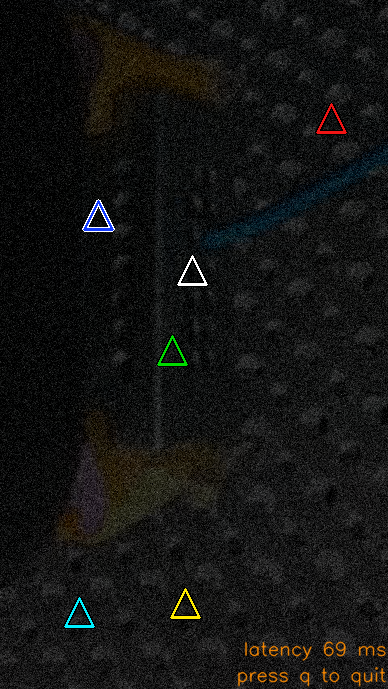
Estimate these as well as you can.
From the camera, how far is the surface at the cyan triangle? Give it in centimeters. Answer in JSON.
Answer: {"estimate_cm": 31.9}
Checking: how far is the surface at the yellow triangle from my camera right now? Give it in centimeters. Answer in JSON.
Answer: {"estimate_cm": 29.8}
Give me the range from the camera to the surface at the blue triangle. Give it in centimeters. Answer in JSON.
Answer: {"estimate_cm": 11.9}
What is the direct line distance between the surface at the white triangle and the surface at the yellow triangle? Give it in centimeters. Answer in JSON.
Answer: {"estimate_cm": 19.9}
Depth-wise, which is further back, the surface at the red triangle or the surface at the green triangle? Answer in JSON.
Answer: {"estimate": "surface at the red triangle"}
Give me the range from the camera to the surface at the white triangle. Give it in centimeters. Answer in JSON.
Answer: {"estimate_cm": 11.9}
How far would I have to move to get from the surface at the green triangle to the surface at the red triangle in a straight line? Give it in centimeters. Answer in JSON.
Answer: {"estimate_cm": 20.2}
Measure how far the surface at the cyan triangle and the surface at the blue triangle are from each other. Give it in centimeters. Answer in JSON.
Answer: {"estimate_cm": 22.6}
